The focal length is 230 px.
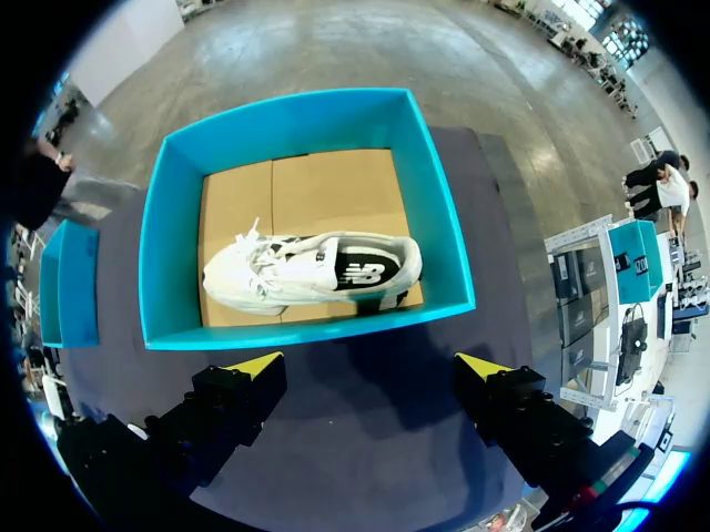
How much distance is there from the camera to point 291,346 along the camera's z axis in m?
0.32

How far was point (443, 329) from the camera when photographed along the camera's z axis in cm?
34.6

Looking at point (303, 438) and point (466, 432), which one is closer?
point (303, 438)

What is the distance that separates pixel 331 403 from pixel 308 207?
0.999ft

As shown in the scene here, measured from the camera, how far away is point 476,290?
1.187ft

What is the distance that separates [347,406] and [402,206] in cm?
32.5

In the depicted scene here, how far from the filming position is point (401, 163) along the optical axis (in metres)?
0.34

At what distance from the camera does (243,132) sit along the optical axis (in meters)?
0.26

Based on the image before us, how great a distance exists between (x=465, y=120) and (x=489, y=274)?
5.420ft

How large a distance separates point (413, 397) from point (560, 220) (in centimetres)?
191.1

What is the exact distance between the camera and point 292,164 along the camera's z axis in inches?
13.86

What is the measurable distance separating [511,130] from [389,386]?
7.131ft

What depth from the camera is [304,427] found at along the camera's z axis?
29.8 centimetres

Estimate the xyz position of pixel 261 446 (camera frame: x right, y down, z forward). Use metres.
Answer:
(-0.185, 0.295, 0.282)

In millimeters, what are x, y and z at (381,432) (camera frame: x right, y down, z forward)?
(17, 257, 310)

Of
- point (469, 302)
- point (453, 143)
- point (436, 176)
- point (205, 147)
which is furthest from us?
point (453, 143)

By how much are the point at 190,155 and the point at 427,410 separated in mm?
571

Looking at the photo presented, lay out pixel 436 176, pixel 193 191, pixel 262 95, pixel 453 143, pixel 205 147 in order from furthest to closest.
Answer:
pixel 262 95 > pixel 453 143 > pixel 193 191 > pixel 205 147 > pixel 436 176

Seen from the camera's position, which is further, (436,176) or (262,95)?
(262,95)

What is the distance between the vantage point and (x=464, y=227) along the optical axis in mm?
376

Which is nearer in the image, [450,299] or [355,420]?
[450,299]

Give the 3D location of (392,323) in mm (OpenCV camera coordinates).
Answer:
(19, 44, 199)

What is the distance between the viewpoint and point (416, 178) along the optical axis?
11.51 inches
